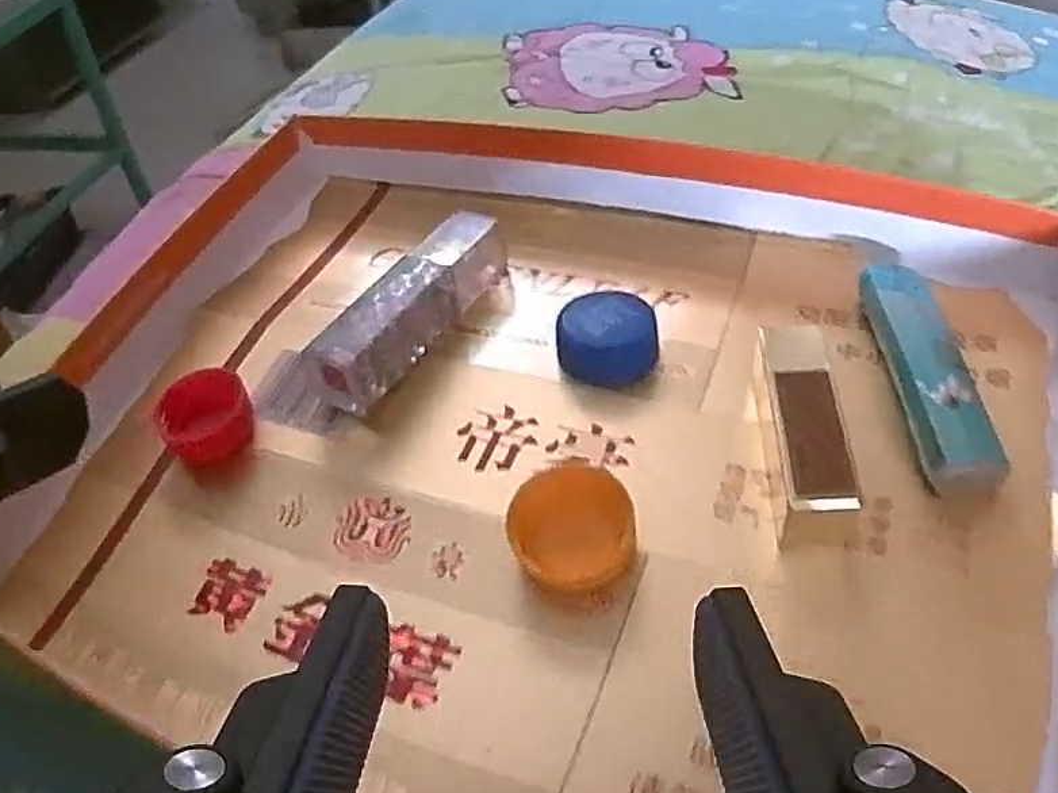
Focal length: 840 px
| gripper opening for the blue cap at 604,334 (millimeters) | 29 |
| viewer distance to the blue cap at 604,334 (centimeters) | 23.4 |
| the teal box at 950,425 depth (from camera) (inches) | 7.9 |
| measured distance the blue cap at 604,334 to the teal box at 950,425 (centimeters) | 9.8 |
